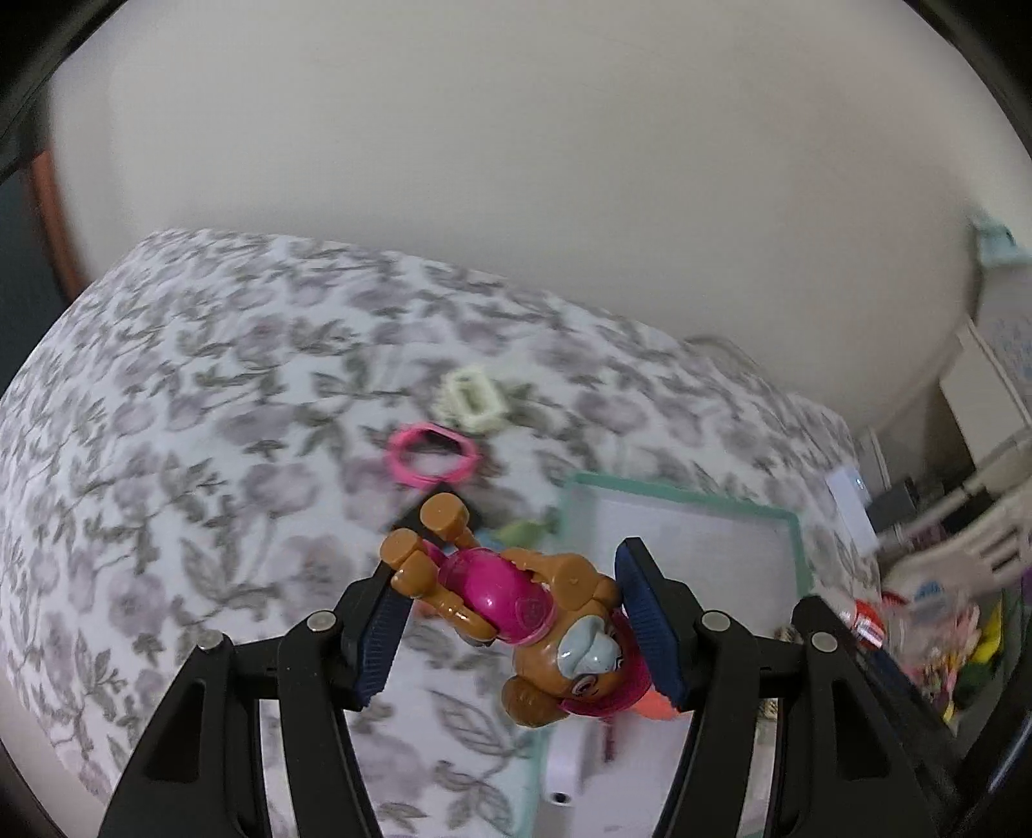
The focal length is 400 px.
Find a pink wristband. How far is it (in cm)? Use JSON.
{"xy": [403, 438], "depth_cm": 29.0}
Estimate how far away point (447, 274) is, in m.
0.432
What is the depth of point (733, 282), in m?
0.395
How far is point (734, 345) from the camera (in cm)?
45.6
